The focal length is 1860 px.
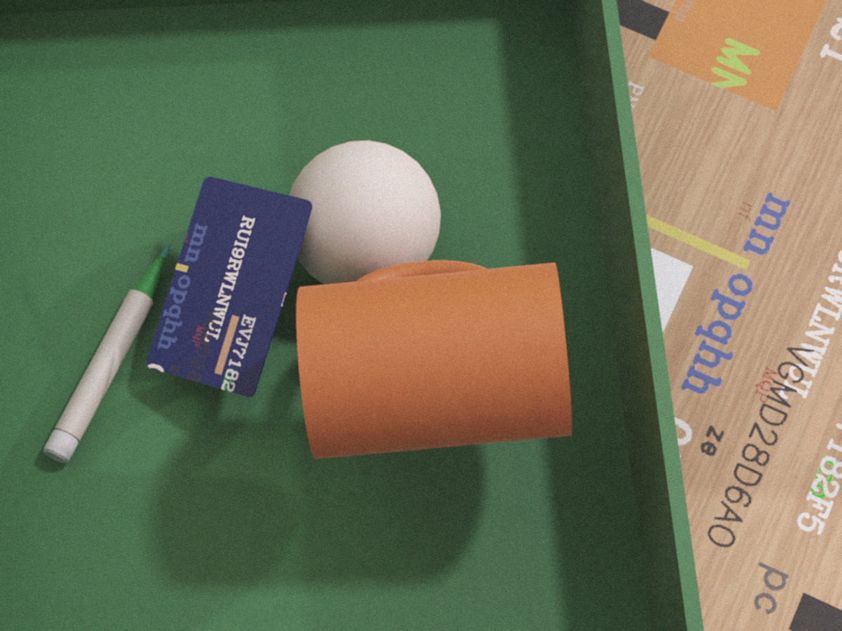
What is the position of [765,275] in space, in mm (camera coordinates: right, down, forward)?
(156, -18, 840)

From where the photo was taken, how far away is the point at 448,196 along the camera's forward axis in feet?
2.77

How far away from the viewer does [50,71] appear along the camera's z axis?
33.89 inches

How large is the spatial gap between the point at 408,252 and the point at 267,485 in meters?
0.12

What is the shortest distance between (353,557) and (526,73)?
0.808ft

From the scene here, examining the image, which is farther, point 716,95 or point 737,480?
point 716,95

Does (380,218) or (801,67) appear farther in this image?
(801,67)

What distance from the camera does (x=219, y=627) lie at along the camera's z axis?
2.511 feet

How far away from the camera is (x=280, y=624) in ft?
2.52

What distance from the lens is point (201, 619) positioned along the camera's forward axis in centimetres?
76.6

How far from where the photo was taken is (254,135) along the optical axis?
33.57 inches

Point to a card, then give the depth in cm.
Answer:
(229, 285), 78.3 cm

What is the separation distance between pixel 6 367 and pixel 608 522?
268mm

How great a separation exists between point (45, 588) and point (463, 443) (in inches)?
7.50

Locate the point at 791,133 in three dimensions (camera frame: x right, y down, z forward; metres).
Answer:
(0.173, -0.085, 0.869)

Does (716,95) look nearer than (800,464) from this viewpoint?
No

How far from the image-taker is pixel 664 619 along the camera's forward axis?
743mm

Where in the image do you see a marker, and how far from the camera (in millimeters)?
[104,364], 795 millimeters

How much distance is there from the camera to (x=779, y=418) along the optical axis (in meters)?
0.81
